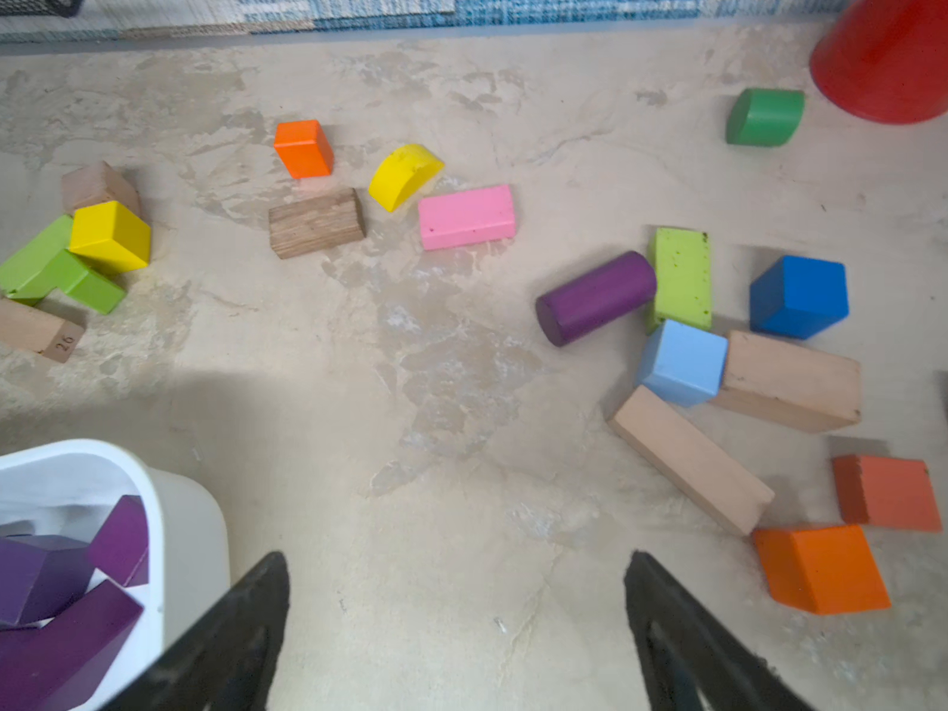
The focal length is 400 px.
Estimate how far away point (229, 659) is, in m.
0.07
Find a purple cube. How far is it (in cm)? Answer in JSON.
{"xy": [21, 577], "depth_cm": 19.7}
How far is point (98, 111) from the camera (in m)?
0.34
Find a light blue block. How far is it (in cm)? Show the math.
Pixel: (685, 354)
Opposite edges: (670, 402), (694, 328)
Size in the image = √((694 − 670)² + (402 − 328)²) = 78 px
True size ≈ 3.7 cm
Depth = focal length × true size / size in the image = 400 × 3.7 / 78 = 19.0 cm
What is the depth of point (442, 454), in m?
0.22
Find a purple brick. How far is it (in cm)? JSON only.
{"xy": [116, 550], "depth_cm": 20.2}
